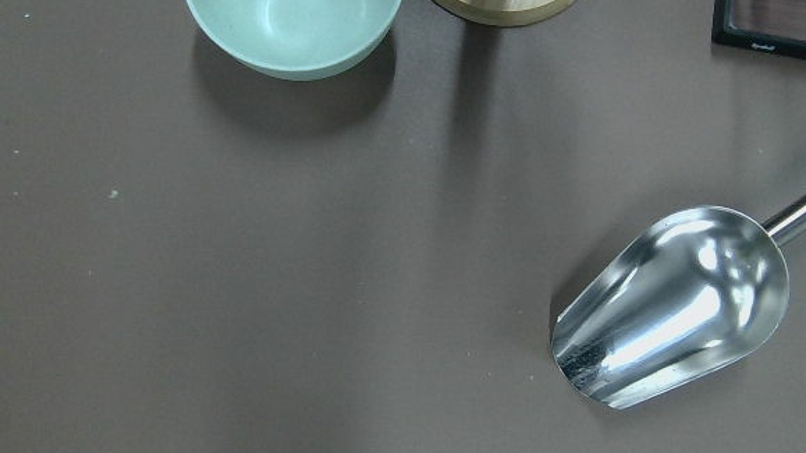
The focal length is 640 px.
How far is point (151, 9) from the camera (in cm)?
43.5
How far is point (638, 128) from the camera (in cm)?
44.5
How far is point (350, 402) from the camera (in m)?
0.41
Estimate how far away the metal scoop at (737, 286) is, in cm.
38.8
